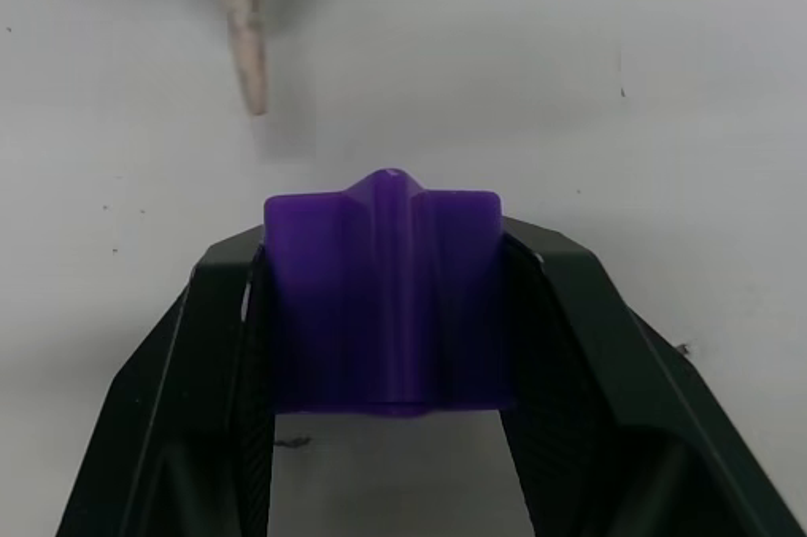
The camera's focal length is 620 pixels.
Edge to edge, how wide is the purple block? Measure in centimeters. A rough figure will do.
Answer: 3 centimeters.
